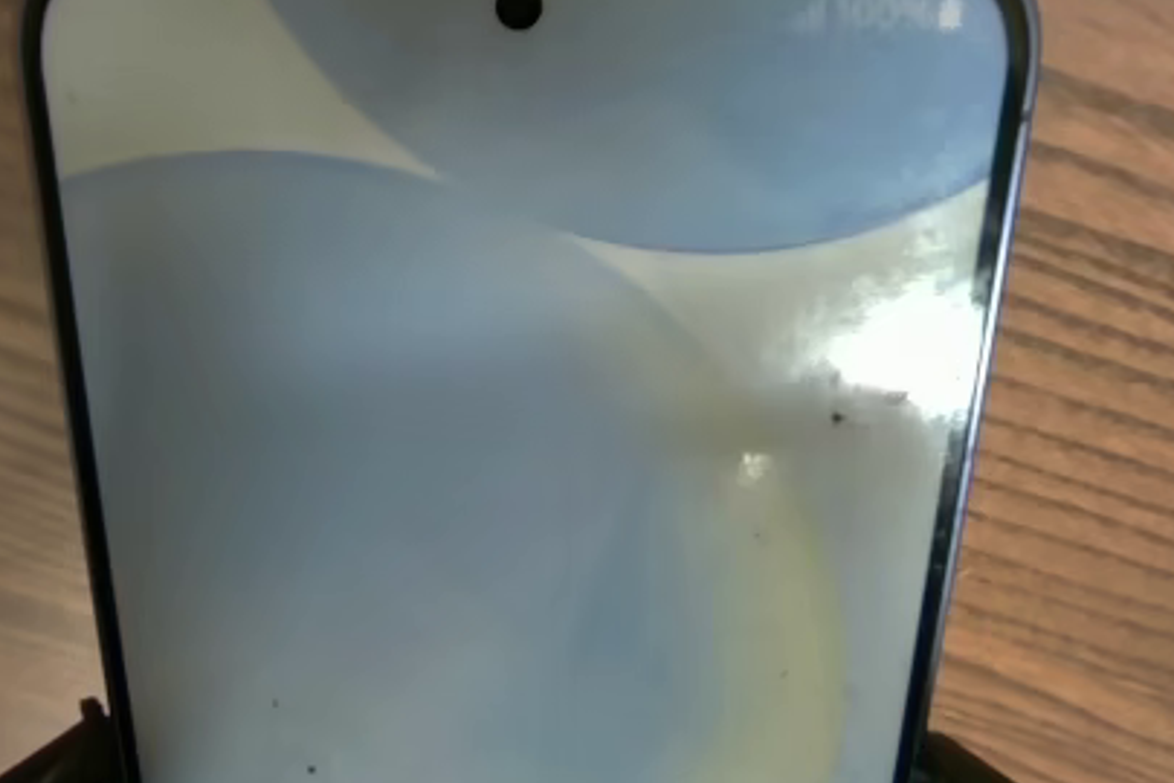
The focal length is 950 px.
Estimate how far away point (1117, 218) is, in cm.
16.2
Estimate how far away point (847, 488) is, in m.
0.077
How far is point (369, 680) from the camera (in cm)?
8.4
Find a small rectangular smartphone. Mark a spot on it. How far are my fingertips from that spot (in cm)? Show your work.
Where the fingertips would meet: pixel (520, 776), depth: about 9.5 cm
Small rectangular smartphone: pixel (531, 204), depth: about 7.1 cm
Forward = object depth - fingertip depth = 7.1 - 9.5 = -2.4 cm
Right of the fingertips: about 0.1 cm
Down from the fingertips: about -5.2 cm
Distance = sqrt(forward^2 + right^2 + down^2) = sqrt((-2.4)^2 + 0.1^2 + (-5.2)^2) = 5.7 cm
